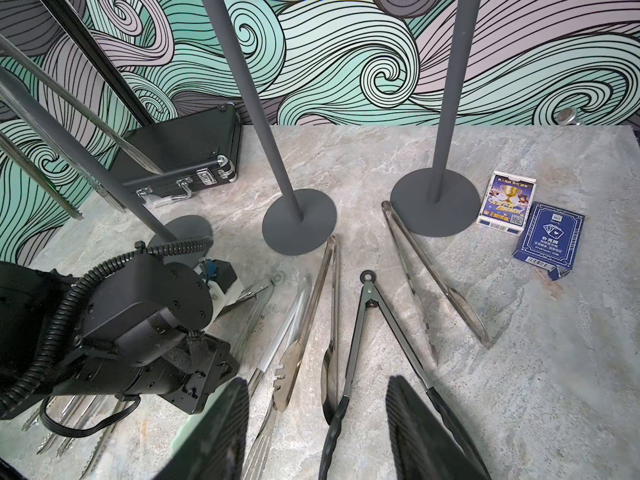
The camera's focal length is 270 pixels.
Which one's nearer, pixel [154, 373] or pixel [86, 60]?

pixel [154, 373]

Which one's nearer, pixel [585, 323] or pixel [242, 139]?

pixel [585, 323]

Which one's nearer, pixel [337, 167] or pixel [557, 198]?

pixel [557, 198]

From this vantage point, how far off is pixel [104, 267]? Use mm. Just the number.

189

